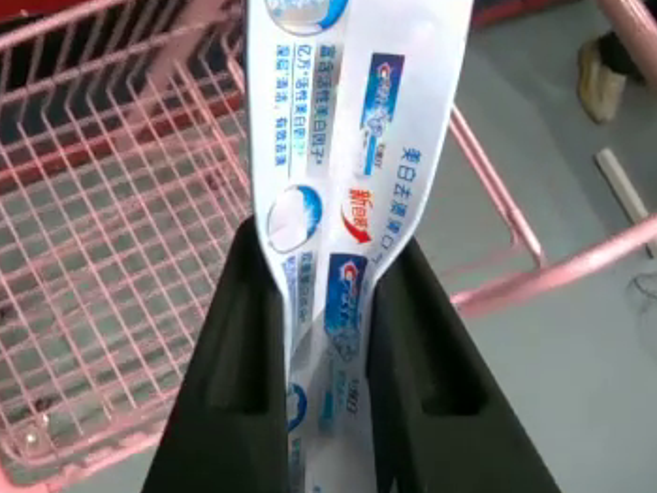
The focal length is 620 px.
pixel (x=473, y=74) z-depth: 5.5ft
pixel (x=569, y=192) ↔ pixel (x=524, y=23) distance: 1.6ft
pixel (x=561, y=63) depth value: 6.0ft
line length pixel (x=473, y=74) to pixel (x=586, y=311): 2.2ft
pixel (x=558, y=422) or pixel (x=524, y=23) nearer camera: Pixel (x=558, y=422)
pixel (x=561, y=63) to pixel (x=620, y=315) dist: 2.4ft
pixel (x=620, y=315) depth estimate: 5.3ft
